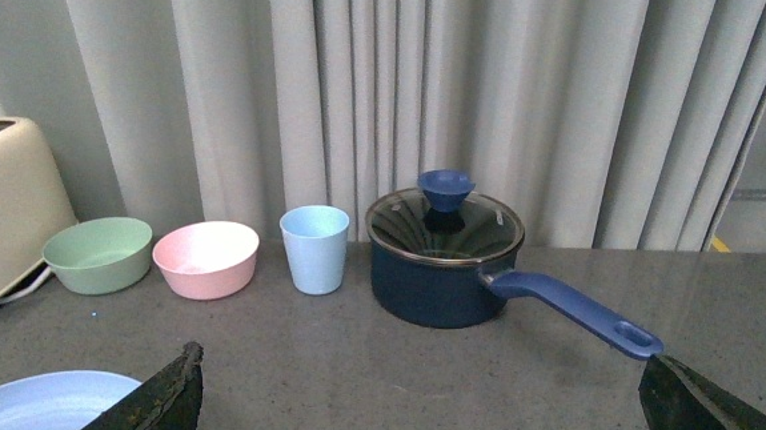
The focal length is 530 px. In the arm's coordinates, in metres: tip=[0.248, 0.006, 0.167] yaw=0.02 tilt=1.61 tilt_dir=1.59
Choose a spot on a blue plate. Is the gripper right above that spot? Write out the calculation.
Blue plate: at (19, 429)
Where the gripper would land: below the picture
Gap right in the picture ~ -0.294 m
Gap up in the picture ~ 0.218 m
Picture right, in the arm's axes = (cos(yaw), sin(yaw)) = (cos(0.02), sin(0.02)) = (1.000, 0.020)
Picture up, in the arm's axes = (-sin(yaw), cos(yaw)) = (-0.020, 1.000)
Move = gap right * picture right + gap up * picture up = -0.294 * (1.000, 0.020) + 0.218 * (-0.020, 1.000) = (-0.298, 0.212) m
Goal = tip + move = (0.248, 0.006) + (-0.298, 0.212) = (-0.050, 0.218) m
Distance to move = sqrt((-0.298)**2 + 0.212**2) = 0.366 m
Lined up (within 0.02 m)? 0.366 >= 0.02, so no
